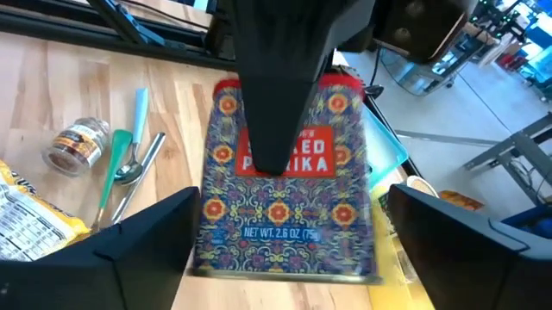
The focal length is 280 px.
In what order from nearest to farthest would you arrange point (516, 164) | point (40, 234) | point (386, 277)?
point (40, 234)
point (386, 277)
point (516, 164)

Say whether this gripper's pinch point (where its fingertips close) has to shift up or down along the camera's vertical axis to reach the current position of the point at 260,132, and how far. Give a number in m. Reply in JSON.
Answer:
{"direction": "up", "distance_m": 0.026}

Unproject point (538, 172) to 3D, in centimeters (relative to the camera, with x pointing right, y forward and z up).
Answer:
(219.0, 232.9, -16.0)

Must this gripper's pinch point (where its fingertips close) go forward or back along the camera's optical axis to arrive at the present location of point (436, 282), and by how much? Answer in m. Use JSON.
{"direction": "back", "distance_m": 0.022}

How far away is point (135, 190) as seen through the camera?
12.18 inches

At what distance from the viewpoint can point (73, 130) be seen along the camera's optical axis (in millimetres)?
275

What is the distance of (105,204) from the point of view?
0.936 ft

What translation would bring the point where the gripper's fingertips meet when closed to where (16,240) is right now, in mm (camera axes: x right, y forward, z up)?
(-205, 101, -47)

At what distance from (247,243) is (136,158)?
0.286 metres

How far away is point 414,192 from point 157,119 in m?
0.353

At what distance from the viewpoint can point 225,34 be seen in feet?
1.501

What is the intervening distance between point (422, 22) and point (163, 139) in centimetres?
31.4

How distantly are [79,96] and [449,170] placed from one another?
9.559 feet

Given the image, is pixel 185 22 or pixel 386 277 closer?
pixel 386 277

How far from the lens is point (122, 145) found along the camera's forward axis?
12.78 inches

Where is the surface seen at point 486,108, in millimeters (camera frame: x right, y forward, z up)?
(3043, 4049, 660)

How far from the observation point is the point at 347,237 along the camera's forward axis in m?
0.094

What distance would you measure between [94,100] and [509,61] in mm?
5914

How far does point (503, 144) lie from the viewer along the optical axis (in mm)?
2699

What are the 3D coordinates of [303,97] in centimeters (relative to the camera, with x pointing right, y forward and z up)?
(1.0, 9.9, 2.0)

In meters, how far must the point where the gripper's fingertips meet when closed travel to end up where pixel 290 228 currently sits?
0.017

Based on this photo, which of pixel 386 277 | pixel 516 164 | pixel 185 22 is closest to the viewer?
pixel 386 277

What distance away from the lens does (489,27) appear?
10.765ft

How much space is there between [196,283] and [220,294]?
0.027 m

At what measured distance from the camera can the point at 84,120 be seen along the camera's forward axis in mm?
287

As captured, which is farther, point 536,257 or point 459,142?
point 459,142

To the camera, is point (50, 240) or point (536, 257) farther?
point (50, 240)
